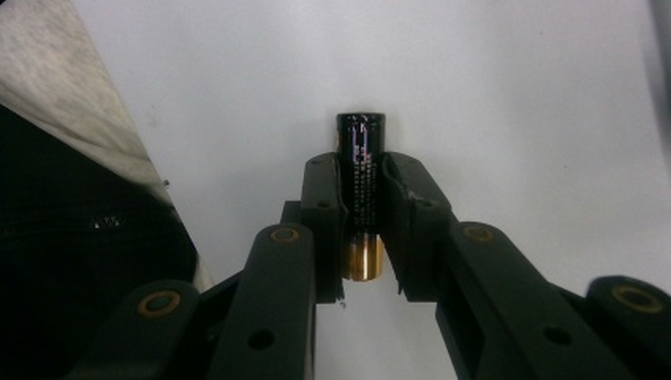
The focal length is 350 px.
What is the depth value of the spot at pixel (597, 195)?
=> About 10.8 cm.
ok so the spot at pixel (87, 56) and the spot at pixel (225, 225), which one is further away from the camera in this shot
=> The spot at pixel (87, 56).
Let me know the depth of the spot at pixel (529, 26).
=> About 9.8 cm.
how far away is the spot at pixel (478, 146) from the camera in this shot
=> About 10.6 cm.
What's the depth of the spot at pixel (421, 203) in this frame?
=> About 7.6 cm.
